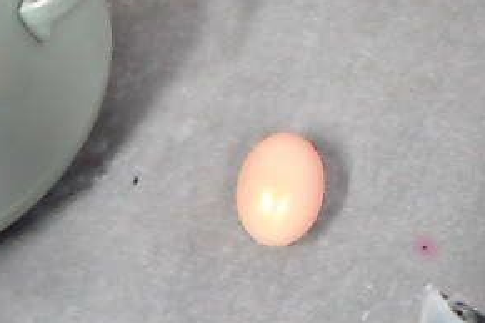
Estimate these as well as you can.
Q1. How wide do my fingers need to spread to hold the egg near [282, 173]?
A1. 4.2 centimetres

